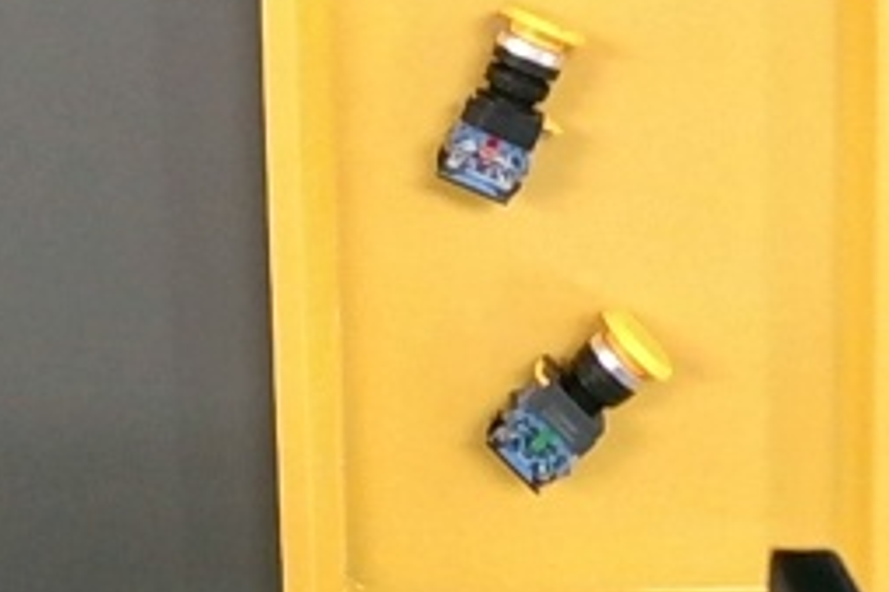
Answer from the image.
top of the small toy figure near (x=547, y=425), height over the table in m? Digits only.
0.034
